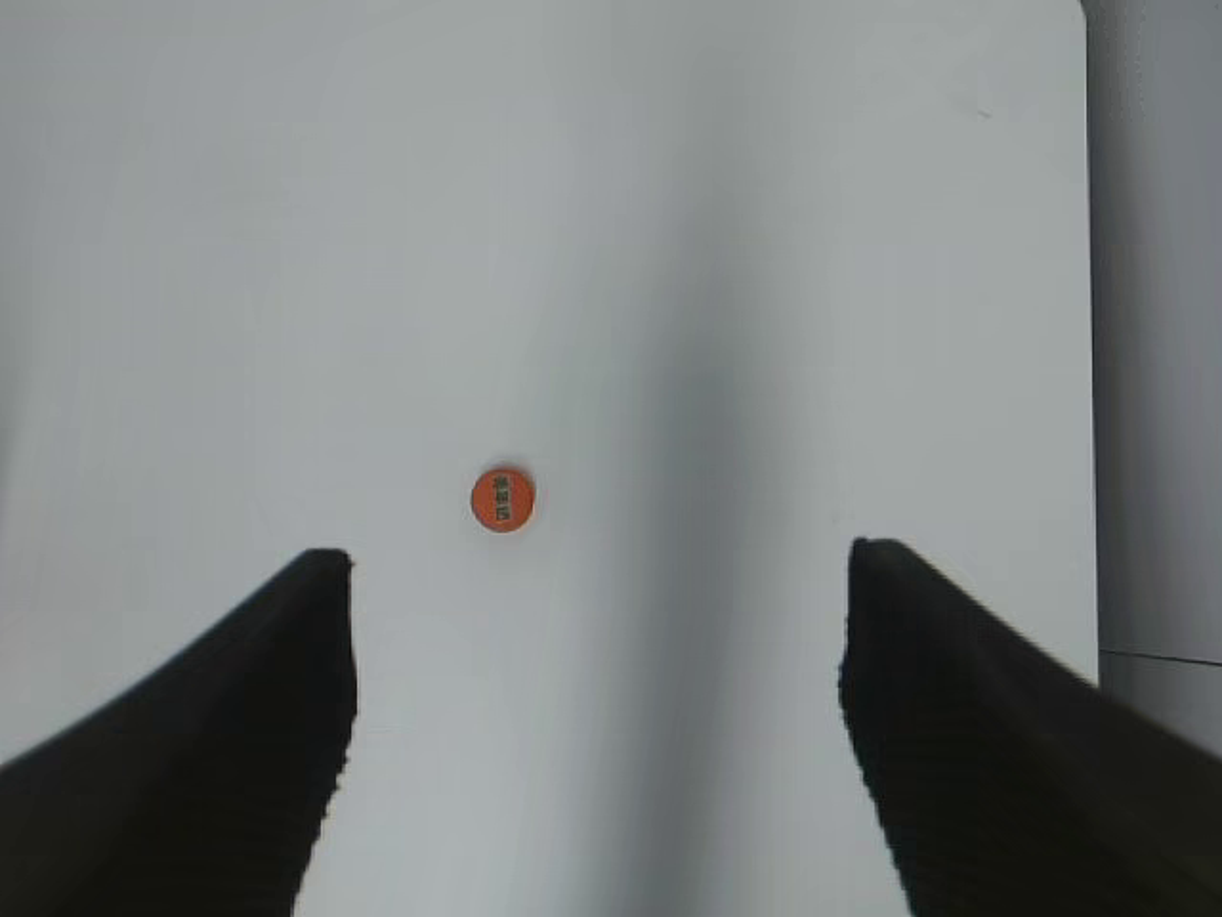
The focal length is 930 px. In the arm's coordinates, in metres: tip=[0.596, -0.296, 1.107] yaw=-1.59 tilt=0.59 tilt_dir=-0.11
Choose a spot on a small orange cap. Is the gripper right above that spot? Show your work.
Small orange cap: at (503, 497)
Where the gripper would land: (553, 586)
Gap right in the image ≈ -0.023 m
Gap up in the image ≈ 0.041 m
Image right, in the arm's axes = (cos(yaw), sin(yaw)) = (cos(-1.59), sin(-1.59)) = (-0.019, -1.000)
Image up, in the arm's axes = (-sin(yaw), cos(yaw)) = (1.000, -0.019)
Move = gap right × image right + gap up × image up = -0.023 × (-0.019, -1.000) + 0.041 × (1.000, -0.019) = (0.041, 0.022) m
Goal = tip + move = (0.596, -0.296) + (0.041, 0.022) = (0.637, -0.274) m
Distance to move = √(0.041² + 0.022²) = 0.047 m
Lined up (within 0.02 m)? 0.047 ≥ 0.02, so no
